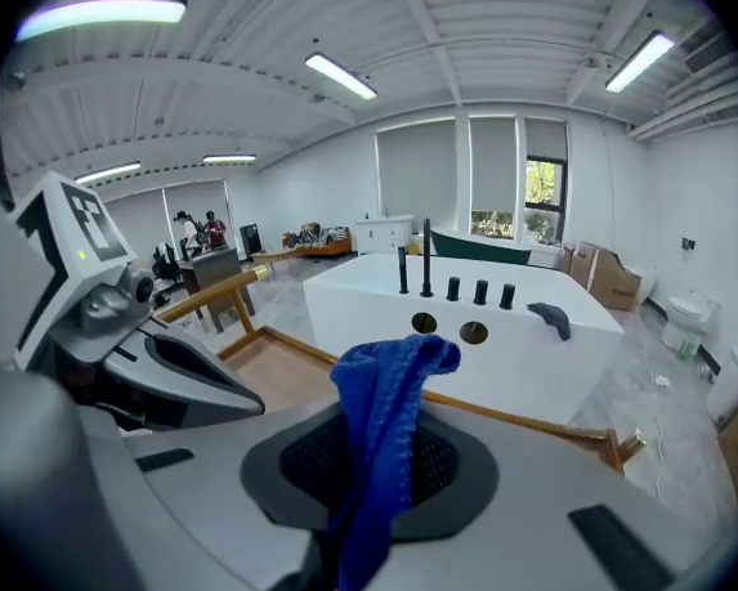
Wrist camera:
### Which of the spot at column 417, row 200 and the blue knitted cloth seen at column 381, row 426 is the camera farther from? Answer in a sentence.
Of the spot at column 417, row 200 and the blue knitted cloth seen at column 381, row 426, the one farther from the camera is the spot at column 417, row 200.

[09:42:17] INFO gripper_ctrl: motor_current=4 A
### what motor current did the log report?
the log reported a motor current of 4 A.

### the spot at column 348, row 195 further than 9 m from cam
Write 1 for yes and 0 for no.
0

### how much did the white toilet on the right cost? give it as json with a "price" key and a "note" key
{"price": null, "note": "can't tell what the toilet cost from a photo"}

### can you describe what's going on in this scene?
it's a big bright room with white walls and a white ceiling, seen through a wide-angle lens from a robot that has a blue cloth in front of it. there's a white bathtub with black fixtures in the middle, plus cardboard boxes and a toilet off to the right. a couple of people are in the background on the left.

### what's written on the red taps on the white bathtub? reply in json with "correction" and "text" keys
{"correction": "the taps on the bathtub are black, not red", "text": null}

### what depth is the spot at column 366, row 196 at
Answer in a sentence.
Looking through the camera, the spot at column 366, row 196 is about 3.65 m away.

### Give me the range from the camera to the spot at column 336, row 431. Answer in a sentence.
The distance between the camera and the spot at column 336, row 431 comes out to 0.08 m.

